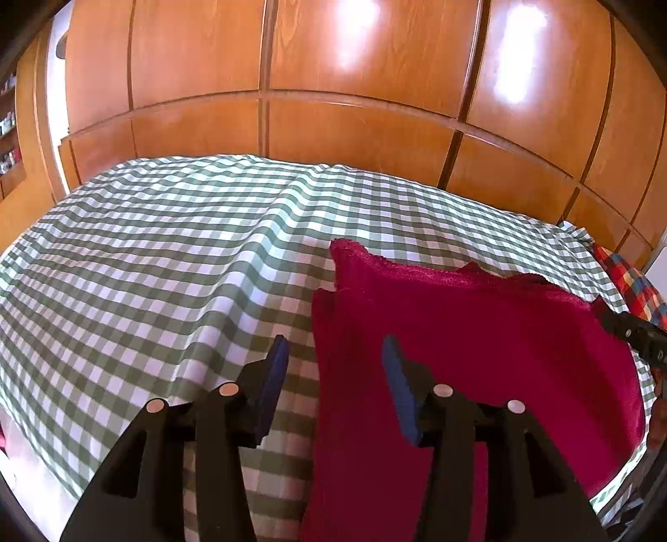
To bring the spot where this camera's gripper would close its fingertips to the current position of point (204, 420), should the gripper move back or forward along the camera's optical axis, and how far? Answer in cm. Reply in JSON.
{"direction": "back", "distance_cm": 7.1}

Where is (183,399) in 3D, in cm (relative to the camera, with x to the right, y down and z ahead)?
(-9.0, 7.2, 12.3)

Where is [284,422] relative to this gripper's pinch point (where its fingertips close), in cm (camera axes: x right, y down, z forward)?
(-3.0, 5.5, 1.0)

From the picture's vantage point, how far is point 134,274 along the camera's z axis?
0.711ft

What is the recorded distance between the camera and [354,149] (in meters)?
0.457

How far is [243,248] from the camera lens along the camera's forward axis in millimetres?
229

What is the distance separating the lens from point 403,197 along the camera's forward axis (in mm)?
368

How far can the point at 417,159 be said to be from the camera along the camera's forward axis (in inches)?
17.84

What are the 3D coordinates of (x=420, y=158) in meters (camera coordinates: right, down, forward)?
(0.174, -0.241, 0.451)

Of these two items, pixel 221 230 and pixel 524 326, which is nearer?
pixel 524 326

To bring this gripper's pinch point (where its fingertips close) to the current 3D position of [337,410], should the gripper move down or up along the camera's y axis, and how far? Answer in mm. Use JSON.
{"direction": "down", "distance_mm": 40}

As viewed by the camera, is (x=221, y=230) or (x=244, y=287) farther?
(x=221, y=230)

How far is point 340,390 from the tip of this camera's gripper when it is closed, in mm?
34

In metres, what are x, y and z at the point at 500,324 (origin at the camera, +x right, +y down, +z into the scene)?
(0.153, 0.041, 0.195)

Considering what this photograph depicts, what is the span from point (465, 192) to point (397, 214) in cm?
26.6

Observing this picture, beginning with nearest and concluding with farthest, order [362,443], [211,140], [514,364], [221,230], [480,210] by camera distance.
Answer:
[362,443]
[514,364]
[221,230]
[480,210]
[211,140]

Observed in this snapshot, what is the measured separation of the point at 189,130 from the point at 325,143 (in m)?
0.314

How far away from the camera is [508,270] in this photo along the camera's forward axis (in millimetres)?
283

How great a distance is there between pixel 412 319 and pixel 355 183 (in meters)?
0.263

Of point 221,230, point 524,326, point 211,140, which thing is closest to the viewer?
point 524,326

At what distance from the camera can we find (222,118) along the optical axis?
41.9cm

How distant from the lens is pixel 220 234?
0.900ft

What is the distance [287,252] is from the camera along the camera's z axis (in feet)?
0.837

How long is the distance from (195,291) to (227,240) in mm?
78

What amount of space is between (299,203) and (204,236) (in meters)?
0.127

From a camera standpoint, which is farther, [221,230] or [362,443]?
[221,230]

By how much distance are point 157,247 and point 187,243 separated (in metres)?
0.041
